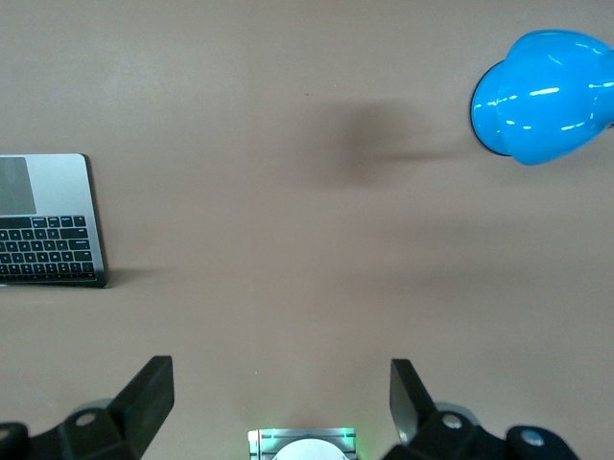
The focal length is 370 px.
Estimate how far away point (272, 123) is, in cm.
54.1
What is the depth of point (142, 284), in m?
0.597
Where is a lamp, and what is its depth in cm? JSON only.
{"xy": [542, 96], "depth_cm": 31.5}
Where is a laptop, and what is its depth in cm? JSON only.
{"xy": [47, 223], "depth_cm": 56.0}
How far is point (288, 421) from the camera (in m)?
0.673
